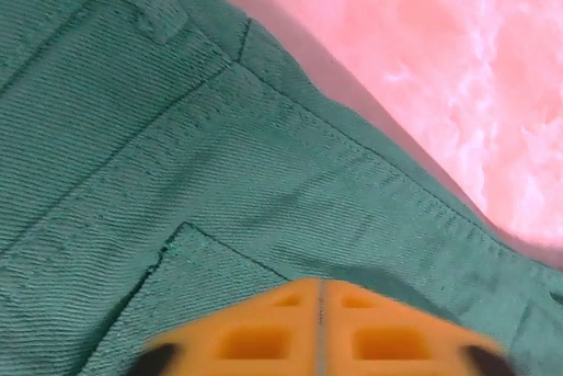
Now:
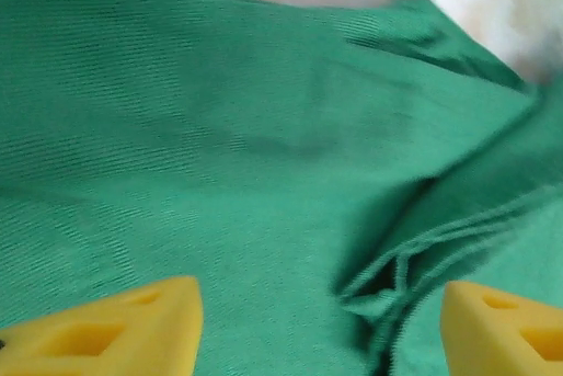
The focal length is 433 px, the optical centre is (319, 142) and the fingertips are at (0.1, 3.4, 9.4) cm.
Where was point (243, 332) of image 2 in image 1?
out of view
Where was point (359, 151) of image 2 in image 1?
out of view
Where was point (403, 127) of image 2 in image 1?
out of view
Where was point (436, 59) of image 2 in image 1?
out of view
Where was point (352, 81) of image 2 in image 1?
[545, 325]
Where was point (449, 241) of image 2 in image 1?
out of view
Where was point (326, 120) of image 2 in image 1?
[524, 348]
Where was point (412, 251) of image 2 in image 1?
out of view
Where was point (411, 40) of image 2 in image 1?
out of view
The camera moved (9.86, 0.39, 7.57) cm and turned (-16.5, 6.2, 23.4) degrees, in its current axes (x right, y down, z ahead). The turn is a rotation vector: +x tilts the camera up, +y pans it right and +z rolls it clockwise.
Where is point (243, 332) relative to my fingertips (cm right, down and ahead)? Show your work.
Same point in image 1: out of view, so can't triangulate
Estimated depth ≈ 16.5 cm
Right of the camera = (x - centre x) · depth / focal length = (243 - 319) · 16.5 / 433 = -2.9 cm
Down from the camera = (y - centre y) · depth / focal length = (332 - 142) · 16.5 / 433 = 7.2 cm
Offset = (right, down, depth) - fingertips = (-2.9, 7.2, 16.5) - (0.1, 3.4, 9.4) = (-3.0, 3.8, 7.1) cm
Between the fingers? no
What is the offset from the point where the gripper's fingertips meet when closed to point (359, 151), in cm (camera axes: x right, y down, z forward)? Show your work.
Same point in image 1: out of view, so can't triangulate
Estimated depth ≈ 18.3 cm
Right of the camera = (x - centre x) · depth / focal length = (359 - 319) · 18.3 / 433 = 1.7 cm
Down from the camera = (y - centre y) · depth / focal length = (151 - 142) · 18.3 / 433 = 0.4 cm
Offset = (right, down, depth) - fingertips = (1.7, 0.4, 18.3) - (0.1, 3.4, 9.4) = (1.6, -3.0, 8.9) cm
Between the fingers? no
